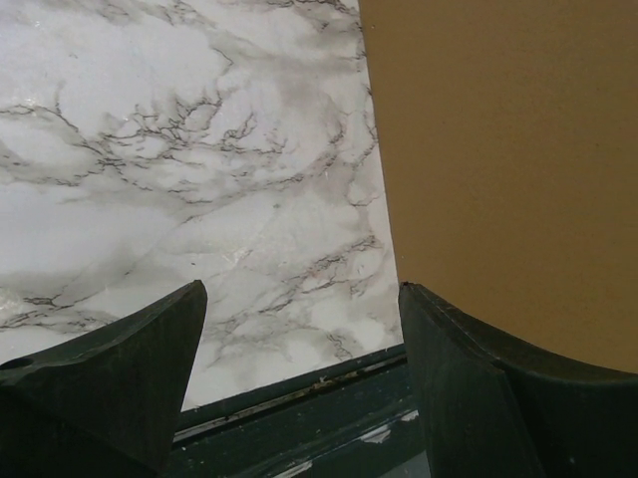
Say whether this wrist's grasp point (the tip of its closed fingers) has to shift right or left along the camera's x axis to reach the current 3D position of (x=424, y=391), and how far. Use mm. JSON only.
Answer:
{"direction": "right", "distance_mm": 37}

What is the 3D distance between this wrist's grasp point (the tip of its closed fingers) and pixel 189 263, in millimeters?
151

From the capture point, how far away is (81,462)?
0.07 meters

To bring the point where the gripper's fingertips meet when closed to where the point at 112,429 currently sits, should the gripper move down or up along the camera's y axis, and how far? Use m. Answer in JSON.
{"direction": "down", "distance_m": 0.020}

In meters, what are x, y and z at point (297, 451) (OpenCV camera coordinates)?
(-0.022, 0.191, 0.357)

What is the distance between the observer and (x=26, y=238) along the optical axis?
22.1cm

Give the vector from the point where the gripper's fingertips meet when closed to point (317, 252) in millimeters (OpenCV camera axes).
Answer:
(3, -11, 180)

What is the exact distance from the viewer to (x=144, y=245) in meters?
0.26

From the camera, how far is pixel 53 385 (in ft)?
0.20

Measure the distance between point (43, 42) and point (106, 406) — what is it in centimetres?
22.2

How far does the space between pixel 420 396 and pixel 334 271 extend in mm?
224

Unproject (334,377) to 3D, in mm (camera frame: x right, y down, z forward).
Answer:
(12, 128, 371)

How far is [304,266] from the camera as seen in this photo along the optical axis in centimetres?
32.5

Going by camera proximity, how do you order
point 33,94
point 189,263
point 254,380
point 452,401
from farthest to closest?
1. point 254,380
2. point 189,263
3. point 33,94
4. point 452,401

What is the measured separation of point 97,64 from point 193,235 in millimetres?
117

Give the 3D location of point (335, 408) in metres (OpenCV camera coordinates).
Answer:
(0.013, 0.159, 0.374)

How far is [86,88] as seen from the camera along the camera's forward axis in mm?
223

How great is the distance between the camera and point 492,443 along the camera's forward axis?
0.237 feet

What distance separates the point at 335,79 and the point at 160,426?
0.28 metres

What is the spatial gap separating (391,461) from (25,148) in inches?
17.15

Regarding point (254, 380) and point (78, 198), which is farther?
point (254, 380)

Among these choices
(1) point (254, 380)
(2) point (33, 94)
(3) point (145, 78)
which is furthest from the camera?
(1) point (254, 380)

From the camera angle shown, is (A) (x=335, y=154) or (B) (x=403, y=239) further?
(B) (x=403, y=239)

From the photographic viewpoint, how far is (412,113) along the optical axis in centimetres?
31.0

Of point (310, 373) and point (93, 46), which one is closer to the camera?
point (93, 46)

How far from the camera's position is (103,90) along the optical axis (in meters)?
0.23

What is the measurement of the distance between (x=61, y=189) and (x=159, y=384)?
178mm
